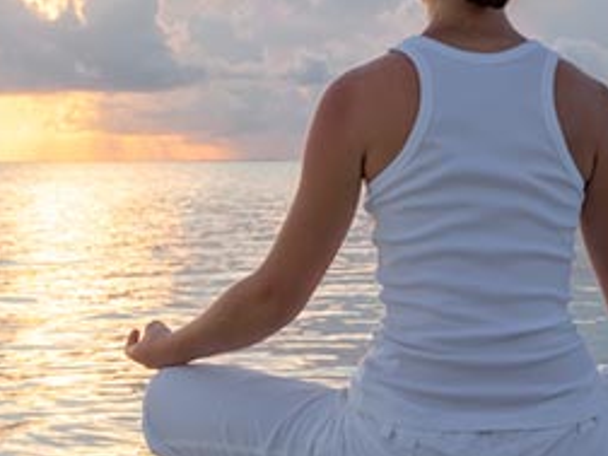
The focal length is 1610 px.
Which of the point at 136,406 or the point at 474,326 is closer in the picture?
the point at 474,326

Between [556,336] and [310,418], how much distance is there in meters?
0.73

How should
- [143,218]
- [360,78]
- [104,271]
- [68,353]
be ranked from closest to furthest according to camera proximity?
[360,78] → [68,353] → [104,271] → [143,218]

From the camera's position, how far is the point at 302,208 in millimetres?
4032

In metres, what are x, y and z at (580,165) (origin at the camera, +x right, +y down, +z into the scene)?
(0.69, -0.16, 4.04)

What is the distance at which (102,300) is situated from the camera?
24.4m

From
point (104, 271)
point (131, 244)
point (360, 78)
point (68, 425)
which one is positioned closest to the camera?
point (360, 78)

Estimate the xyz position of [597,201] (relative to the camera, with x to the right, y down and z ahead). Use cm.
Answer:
(75, -7, 415)

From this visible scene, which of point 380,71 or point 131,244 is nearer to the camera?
point 380,71

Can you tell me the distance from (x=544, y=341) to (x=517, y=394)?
15cm

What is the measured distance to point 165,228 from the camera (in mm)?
52529

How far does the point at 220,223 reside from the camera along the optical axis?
183 feet

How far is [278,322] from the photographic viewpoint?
14.0ft

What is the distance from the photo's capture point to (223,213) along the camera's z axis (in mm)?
66327

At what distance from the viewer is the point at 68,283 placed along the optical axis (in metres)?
27.8

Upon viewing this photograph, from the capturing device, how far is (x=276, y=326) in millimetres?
4262

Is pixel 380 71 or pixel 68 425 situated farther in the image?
pixel 68 425

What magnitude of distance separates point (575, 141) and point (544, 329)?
1.59ft

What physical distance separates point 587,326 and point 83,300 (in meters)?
8.24

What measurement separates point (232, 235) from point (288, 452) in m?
42.1

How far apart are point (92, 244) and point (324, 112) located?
3864 cm

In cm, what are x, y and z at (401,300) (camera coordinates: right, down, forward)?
(25, 18, 405)

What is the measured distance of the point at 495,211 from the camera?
3.97 m
